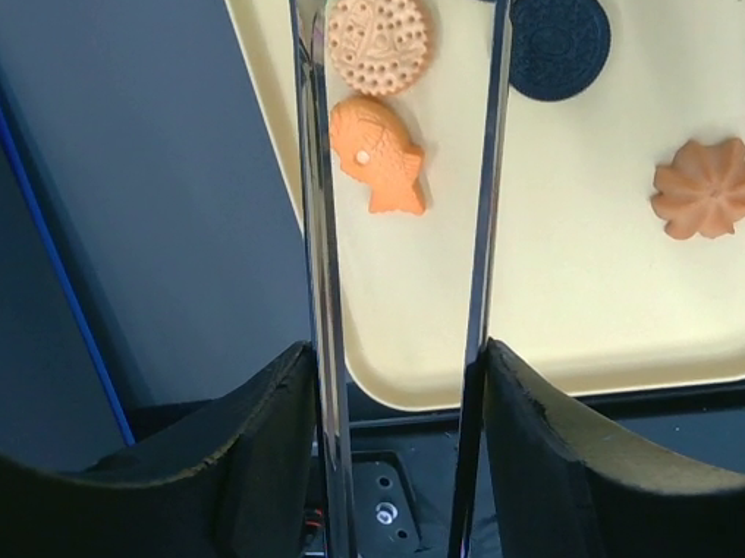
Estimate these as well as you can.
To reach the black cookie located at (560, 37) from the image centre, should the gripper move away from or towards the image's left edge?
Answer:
away from
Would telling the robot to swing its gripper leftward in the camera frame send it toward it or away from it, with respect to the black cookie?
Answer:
away from it
